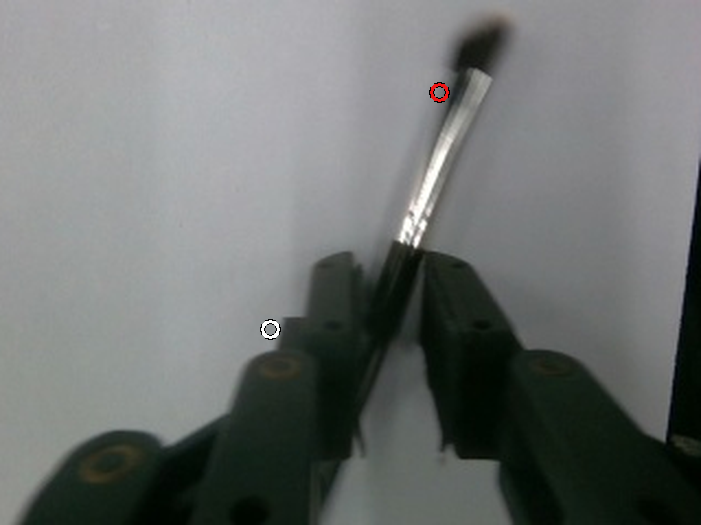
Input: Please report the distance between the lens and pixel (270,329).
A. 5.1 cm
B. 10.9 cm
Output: B
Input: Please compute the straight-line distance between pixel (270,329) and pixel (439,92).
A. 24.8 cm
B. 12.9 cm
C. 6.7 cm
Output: C
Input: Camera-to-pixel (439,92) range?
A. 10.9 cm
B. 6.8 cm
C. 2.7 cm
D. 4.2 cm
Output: A
